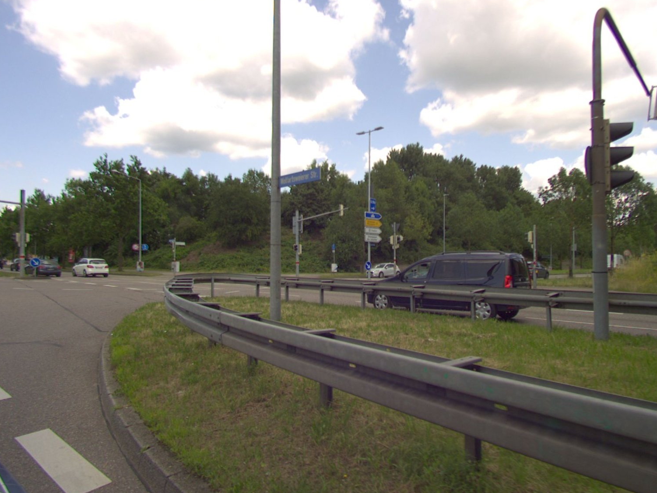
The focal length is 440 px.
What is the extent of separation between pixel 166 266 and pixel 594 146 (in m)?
54.0

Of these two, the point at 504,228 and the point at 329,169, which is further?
the point at 329,169

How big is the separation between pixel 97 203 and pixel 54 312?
38617 millimetres

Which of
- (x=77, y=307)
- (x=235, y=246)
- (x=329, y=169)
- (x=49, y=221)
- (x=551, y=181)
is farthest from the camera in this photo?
(x=329, y=169)

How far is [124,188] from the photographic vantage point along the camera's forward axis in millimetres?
47313

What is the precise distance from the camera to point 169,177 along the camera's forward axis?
74409mm

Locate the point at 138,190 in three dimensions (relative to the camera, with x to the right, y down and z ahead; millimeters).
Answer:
(-20472, -5900, 47572)

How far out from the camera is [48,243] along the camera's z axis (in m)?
70.2

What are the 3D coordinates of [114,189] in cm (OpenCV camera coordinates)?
(-2269, -589, 4691)

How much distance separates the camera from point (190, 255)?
57.7 meters

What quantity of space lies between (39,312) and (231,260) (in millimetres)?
39816

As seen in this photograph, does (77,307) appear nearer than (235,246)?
Yes

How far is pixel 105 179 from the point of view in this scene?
151 feet

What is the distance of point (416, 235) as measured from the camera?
53.7m

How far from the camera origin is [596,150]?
6.51m

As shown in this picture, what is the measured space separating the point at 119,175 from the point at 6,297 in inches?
1185

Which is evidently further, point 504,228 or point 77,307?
point 504,228

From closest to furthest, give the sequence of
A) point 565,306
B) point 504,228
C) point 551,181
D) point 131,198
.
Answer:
point 565,306, point 551,181, point 131,198, point 504,228

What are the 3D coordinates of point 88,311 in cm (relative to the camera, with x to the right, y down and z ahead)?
(-677, 180, 1247)

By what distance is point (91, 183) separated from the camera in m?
48.2

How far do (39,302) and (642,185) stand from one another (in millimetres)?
41641

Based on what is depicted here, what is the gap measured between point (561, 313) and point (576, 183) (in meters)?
25.5

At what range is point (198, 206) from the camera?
67511 mm
